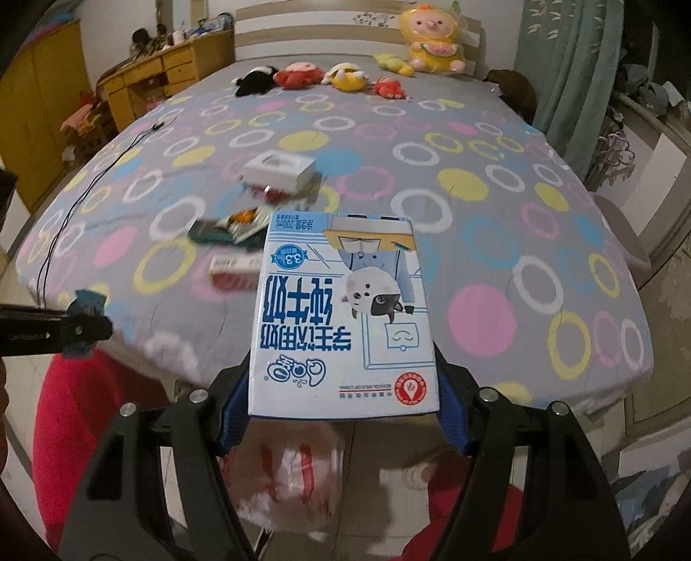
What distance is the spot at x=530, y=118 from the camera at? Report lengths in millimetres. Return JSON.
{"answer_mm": 1075}
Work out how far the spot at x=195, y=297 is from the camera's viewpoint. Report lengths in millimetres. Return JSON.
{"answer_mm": 292}
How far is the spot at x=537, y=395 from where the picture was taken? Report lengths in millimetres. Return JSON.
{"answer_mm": 235}
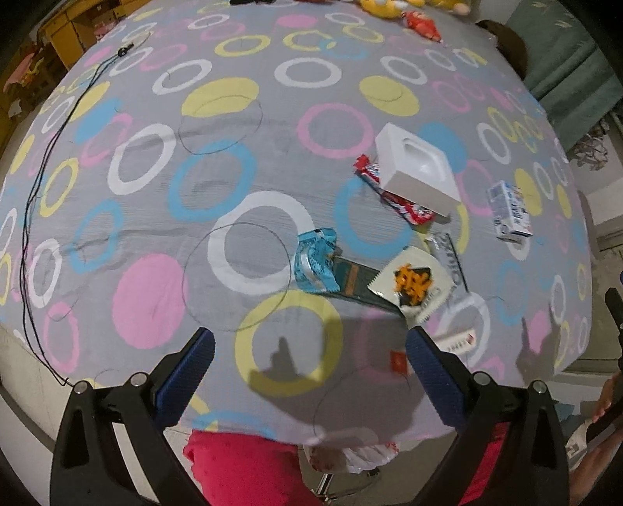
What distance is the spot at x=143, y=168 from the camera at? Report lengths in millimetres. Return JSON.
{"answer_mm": 230}
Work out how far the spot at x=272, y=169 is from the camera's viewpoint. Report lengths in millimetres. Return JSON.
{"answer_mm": 249}
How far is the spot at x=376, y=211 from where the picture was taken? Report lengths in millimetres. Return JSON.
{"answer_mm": 256}
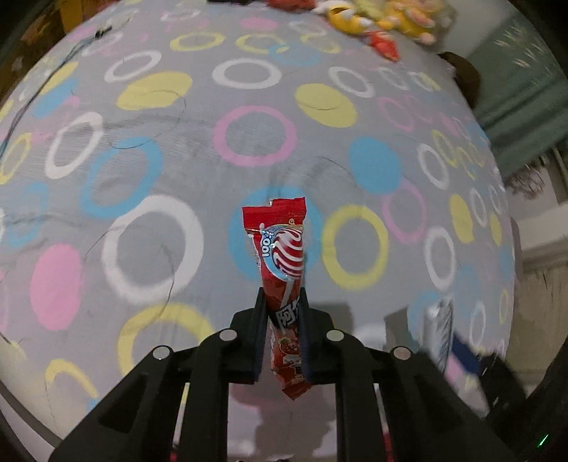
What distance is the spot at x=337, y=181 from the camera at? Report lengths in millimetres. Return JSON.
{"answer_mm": 258}
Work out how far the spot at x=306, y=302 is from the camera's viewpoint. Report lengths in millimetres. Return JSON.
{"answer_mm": 102}
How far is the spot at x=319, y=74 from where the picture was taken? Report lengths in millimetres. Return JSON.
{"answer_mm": 311}
